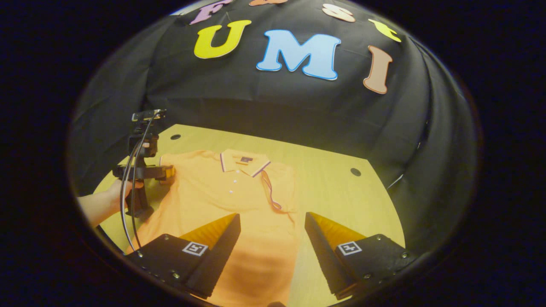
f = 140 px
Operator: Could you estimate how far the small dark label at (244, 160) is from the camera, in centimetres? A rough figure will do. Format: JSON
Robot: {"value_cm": 45}
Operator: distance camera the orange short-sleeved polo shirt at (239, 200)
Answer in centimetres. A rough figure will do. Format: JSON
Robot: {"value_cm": 31}
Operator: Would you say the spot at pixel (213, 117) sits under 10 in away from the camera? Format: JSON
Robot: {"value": false}
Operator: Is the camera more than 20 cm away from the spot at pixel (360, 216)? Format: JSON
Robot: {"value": true}
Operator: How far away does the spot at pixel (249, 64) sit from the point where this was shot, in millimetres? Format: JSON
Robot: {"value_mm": 457}
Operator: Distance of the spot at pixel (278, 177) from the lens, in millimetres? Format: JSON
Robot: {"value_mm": 390}
